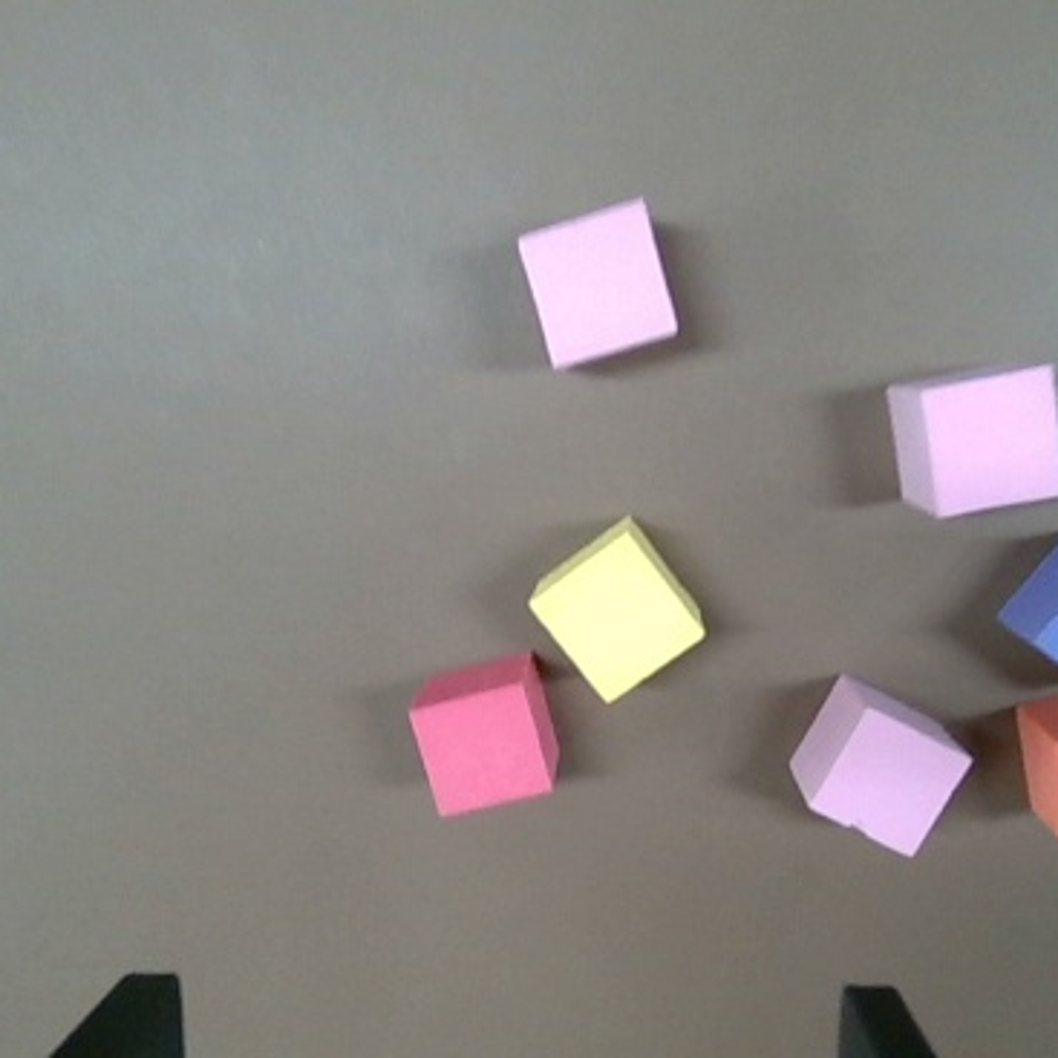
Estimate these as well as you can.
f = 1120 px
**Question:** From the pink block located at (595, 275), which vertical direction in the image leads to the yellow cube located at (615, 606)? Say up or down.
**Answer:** Down

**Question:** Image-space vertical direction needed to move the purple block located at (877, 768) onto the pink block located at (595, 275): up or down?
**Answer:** Up

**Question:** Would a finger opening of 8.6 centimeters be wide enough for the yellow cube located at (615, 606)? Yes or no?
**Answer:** Yes

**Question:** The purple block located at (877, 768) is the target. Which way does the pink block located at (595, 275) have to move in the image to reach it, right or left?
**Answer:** Right

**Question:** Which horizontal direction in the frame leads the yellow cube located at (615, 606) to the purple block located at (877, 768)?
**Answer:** Right

